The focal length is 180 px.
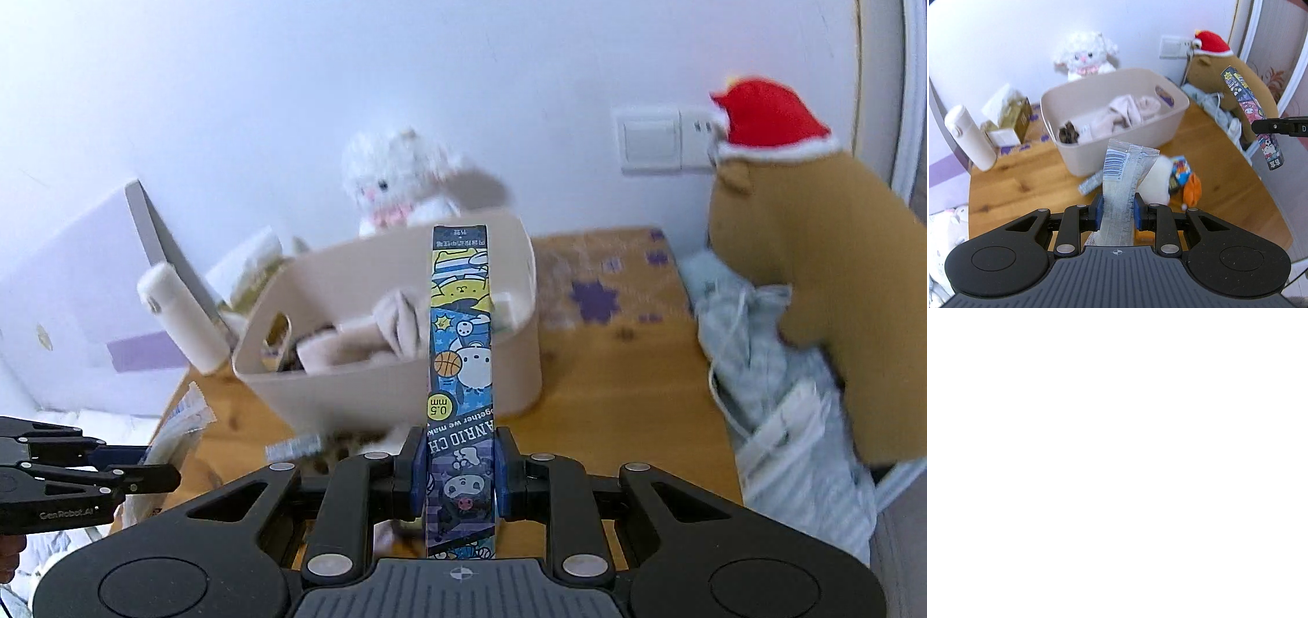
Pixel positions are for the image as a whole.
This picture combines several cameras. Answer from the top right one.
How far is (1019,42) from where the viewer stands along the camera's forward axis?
36.4 centimetres

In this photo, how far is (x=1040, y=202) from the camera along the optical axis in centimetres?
33.0

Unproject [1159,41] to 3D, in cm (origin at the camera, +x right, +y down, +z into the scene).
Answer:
(14.1, -38.7, 49.3)

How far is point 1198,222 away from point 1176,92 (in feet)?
1.27

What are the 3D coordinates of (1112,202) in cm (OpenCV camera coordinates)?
(-0.4, 3.5, 13.2)

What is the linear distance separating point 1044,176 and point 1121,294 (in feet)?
1.19

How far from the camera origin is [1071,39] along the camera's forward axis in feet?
1.36

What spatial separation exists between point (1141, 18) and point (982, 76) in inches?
20.45

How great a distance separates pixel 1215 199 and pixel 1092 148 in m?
0.29

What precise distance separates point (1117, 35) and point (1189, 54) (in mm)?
298

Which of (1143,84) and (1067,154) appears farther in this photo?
(1143,84)

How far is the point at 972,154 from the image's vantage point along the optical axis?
326mm

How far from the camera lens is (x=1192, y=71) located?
1.863 ft

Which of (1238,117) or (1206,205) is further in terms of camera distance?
(1238,117)

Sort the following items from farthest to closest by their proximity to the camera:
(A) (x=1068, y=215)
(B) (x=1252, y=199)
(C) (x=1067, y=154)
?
(B) (x=1252, y=199)
(C) (x=1067, y=154)
(A) (x=1068, y=215)

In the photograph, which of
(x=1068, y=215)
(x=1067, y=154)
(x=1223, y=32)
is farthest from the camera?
(x=1223, y=32)

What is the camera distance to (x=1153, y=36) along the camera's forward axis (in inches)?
18.66

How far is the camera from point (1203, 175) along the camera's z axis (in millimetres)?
381

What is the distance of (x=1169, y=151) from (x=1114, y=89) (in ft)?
0.70

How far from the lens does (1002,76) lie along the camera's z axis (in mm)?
419

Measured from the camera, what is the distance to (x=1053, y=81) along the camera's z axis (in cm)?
50.6

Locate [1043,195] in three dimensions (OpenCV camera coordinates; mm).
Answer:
(-153, 80, 339)
